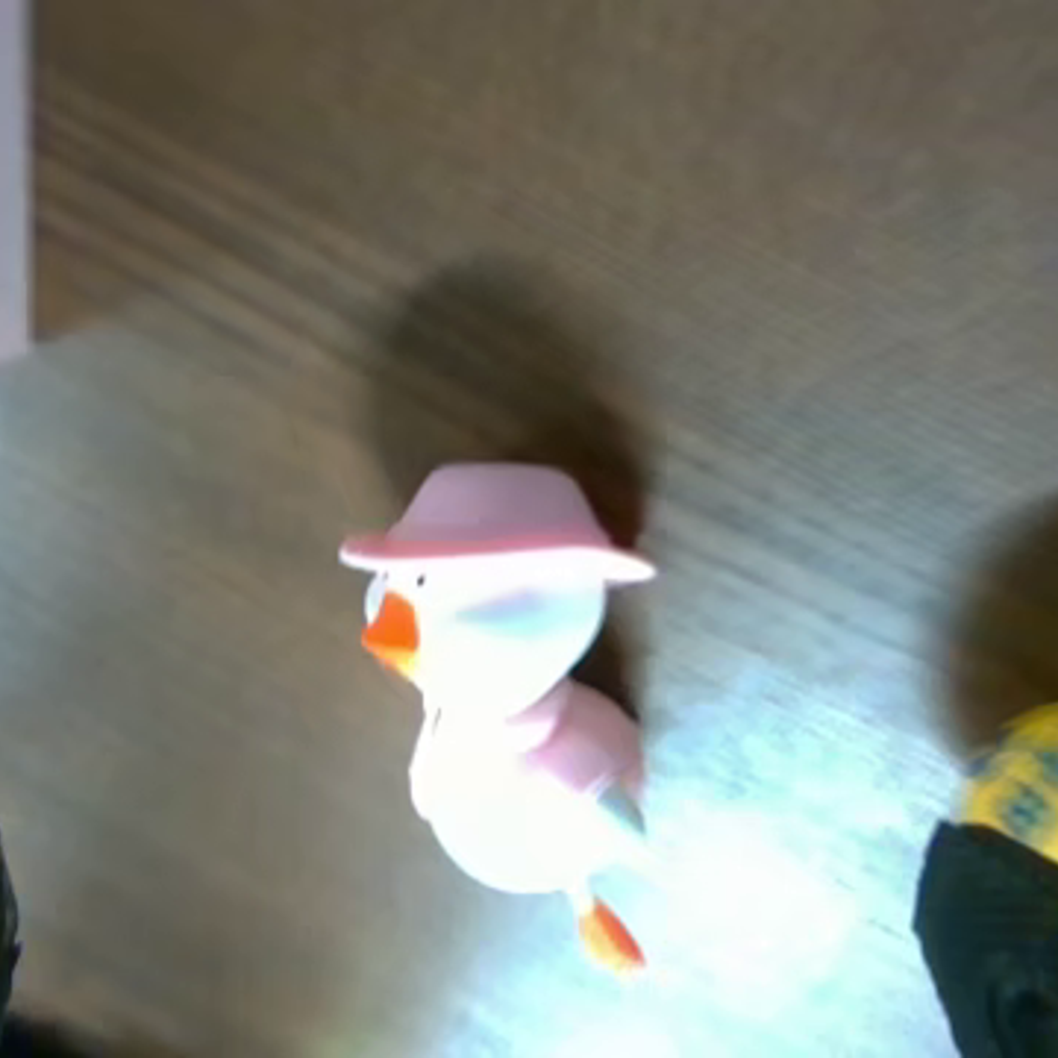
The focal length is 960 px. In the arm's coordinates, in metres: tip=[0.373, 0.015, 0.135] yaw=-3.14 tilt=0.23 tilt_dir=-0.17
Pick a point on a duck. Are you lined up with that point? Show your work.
Duck: pixel (495, 568)
Going straight down, the gripper lands at: (612, 447)
Gap right in the picture ~ -0.018 m
Gap up in the picture ~ -0.011 m
Picture right, in the arm's axes = (cos(yaw), sin(yaw)) = (cos(-3.14), sin(-3.14)) = (-1.000, -0.002)
Picture up, in the arm's axes = (-sin(yaw), cos(yaw)) = (0.002, -1.000)
Move = gap right * picture right + gap up * picture up = -0.018 * (-1.000, -0.002) + (-0.011) * (0.002, -1.000) = (0.018, 0.011) m
Target = tip + move = (0.373, 0.015) + (0.018, 0.011) = (0.391, 0.026) m
Length of the move = sqrt(0.018**2 + 0.011**2) = 0.021 m
Lined up (within 0.02 m)? 0.021 >= 0.02, so no
